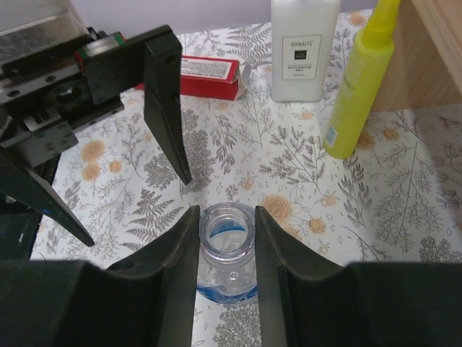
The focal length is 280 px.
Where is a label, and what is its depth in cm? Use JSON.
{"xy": [300, 50], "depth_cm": 35.3}
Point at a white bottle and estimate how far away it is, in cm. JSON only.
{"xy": [302, 23], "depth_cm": 32.1}
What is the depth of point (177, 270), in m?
0.07
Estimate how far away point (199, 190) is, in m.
0.39
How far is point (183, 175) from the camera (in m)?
0.25
